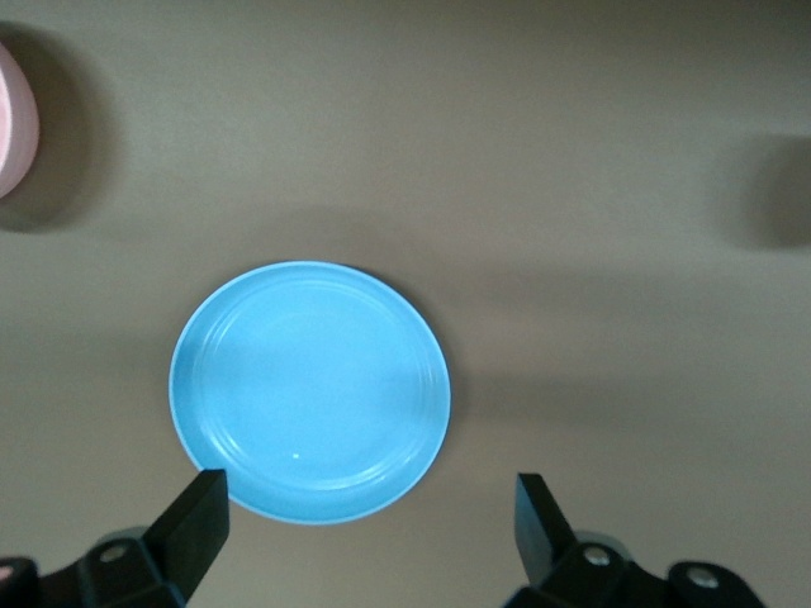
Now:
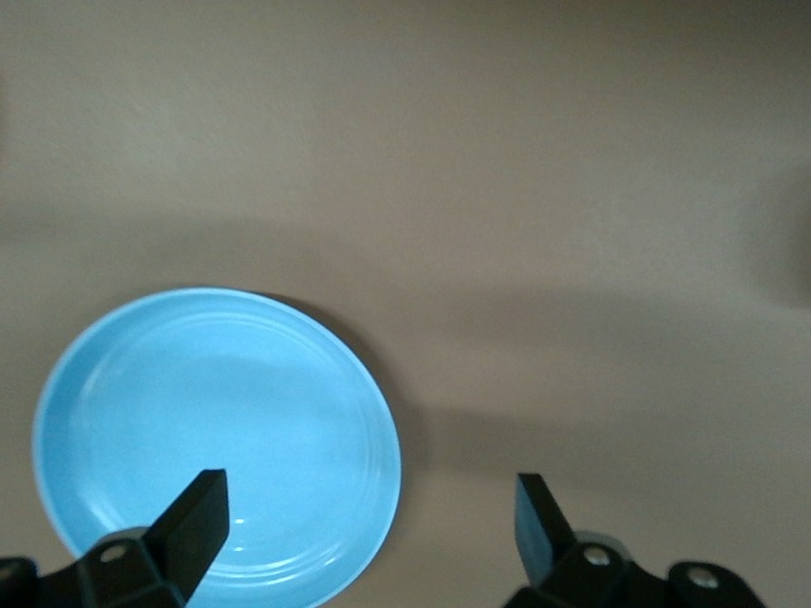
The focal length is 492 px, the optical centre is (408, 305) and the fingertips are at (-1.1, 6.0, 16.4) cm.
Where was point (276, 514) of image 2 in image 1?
[348, 439]
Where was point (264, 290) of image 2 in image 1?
[338, 261]
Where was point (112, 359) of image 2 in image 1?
[222, 322]
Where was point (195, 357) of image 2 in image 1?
[284, 317]
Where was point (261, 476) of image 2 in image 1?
[336, 409]
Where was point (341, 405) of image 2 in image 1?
[400, 352]
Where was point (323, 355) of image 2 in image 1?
[386, 311]
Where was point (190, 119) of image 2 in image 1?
[269, 130]
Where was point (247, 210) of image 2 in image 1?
[319, 199]
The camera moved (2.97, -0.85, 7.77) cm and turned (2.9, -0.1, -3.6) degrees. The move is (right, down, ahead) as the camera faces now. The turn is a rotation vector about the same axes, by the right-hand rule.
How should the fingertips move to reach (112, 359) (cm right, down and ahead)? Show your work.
Same point in image 1: (222, 322)
Lens distortion: small
Without the rotation = (222, 322) rotated by (-2.9, 0.1, 3.6) degrees = (221, 335)
Disparity in x = 221 - 112 = 109 px
Pixels from centre = 221 - 408 = -187 px
Depth = (focal length × move right - pixels from centre × move ahead) / disparity = (492 × 2.97 - (-187) × 7.77) / 109 = (1461.24 - (-1452.99)) / 109 = 2914.23 / 109 = 26.7 cm
Right of the camera ≈ -16.3 cm
Down from the camera ≈ 2.9 cm
From the fingertips = (right, down, depth) - fingertips = (-16.3, 2.9, 26.7) - (-1.1, 6.0, 16.4) = (-15.2, -3.1, 10.3) cm
Between the fingers? no
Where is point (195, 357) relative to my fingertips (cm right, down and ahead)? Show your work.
Same point in image 1: (284, 317)
Lens distortion: small
Without the rotation = (284, 317) rotated by (-2.9, 0.1, 3.6) degrees = (283, 334)
Disparity in x = 283 - 195 = 88 px
Pixels from centre = 283 - 408 = -125 px
Depth = (focal length × move right - pixels from centre × move ahead) / disparity = (492 × 2.97 - (-125) × 7.77) / 88 = (1461.24 - (-971.25)) / 88 = 2432.49 / 88 = 27.6 cm
Right of the camera = (x - centre x) × depth / focal length = (195 - 408) × 27.6 / 492 = -11.9 cm
Down from the camera = (y - centre y) × depth / focal length = (357 - 305) × 27.6 / 492 = 2.9 cm
From the fingertips = (right, down, depth) - fingertips = (-11.9, 2.9, 27.6) - (-1.1, 6.0, 16.4) = (-10.8, -3.1, 11.2) cm
Between the fingers? no
